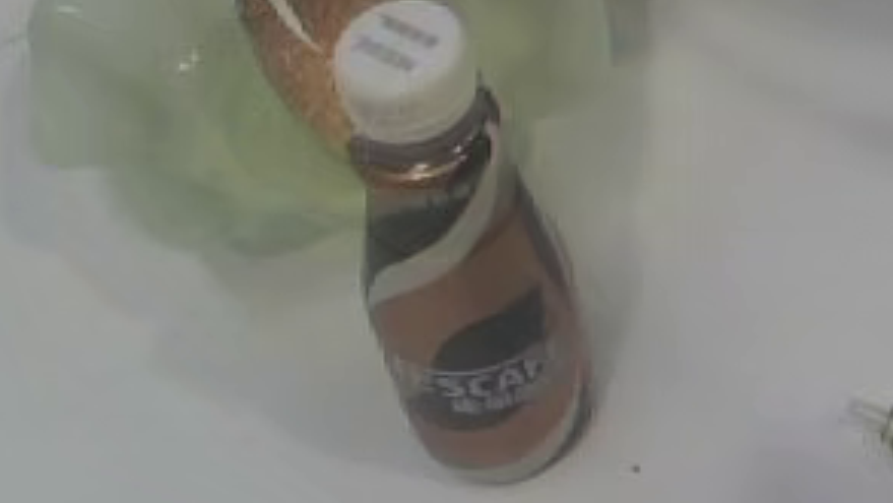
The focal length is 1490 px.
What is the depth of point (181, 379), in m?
0.518
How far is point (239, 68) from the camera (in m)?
0.579
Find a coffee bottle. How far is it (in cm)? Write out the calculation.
Position in the image: (467, 272)
Opposite edges: (364, 271), (537, 213)
Apparent size = √((537 − 364)² + (271 − 213)²) = 182 px
True size ≈ 4.7 cm
Distance from the camera = focal length × true size / apparent size = 1490 × 4.7 / 182 = 38.5 cm
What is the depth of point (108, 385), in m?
0.526
